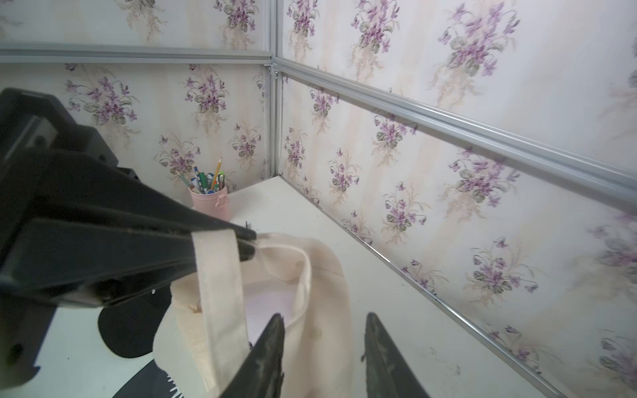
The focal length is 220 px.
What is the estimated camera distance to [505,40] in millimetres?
365

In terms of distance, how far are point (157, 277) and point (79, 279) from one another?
46 millimetres

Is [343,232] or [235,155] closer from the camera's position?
[343,232]

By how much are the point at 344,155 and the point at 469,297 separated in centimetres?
47.1

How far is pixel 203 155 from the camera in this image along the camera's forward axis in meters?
0.726

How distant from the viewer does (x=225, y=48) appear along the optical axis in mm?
622

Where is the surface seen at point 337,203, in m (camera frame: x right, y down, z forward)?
(0.058, 0.019, 0.752)

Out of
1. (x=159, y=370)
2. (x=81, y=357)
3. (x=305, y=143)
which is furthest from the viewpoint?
(x=305, y=143)

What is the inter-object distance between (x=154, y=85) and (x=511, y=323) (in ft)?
3.266

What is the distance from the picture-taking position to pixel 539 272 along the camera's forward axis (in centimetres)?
43.4

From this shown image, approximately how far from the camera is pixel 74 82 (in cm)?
46.7

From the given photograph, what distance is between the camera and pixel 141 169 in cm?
62.4

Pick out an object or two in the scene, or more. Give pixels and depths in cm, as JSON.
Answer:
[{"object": "cream strap", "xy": [221, 296], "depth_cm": 9.9}]

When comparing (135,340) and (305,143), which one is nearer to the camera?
(135,340)

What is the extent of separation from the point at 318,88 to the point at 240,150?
13.90 inches

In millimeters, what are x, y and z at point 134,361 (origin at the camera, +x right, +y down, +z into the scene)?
(-328, 269, 392)

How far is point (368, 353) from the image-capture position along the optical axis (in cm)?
8.8

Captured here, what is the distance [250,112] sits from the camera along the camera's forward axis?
0.768 meters
